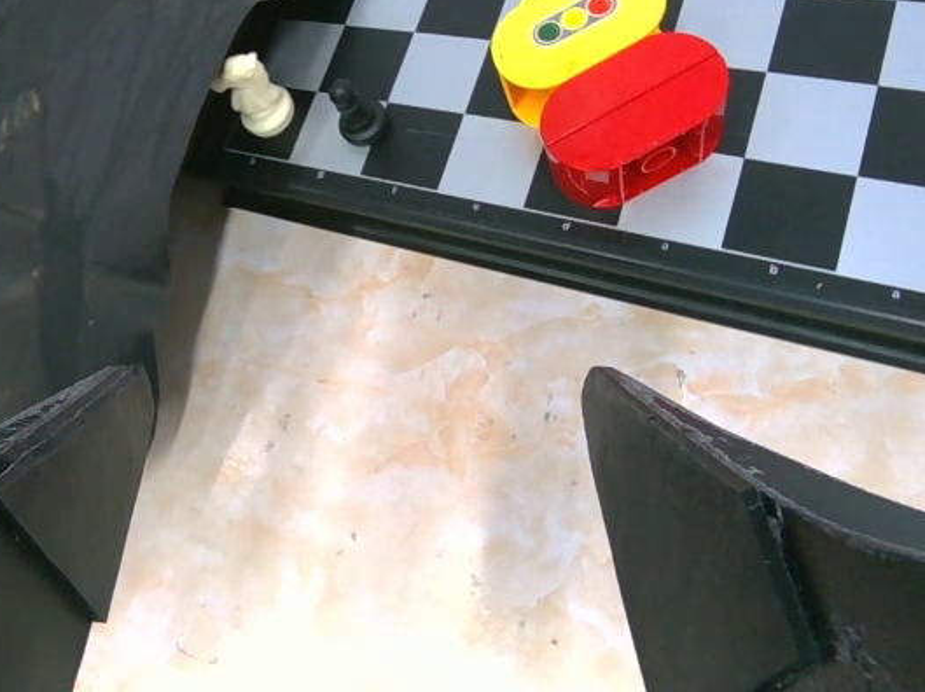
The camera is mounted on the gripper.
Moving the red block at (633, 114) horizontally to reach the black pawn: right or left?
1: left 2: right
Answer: 1: left
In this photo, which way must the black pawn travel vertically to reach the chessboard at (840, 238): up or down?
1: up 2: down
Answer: 2: down
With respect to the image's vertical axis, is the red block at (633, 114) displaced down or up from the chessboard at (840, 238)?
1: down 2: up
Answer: 2: up
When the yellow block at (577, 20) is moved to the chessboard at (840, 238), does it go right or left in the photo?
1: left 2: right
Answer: 2: right
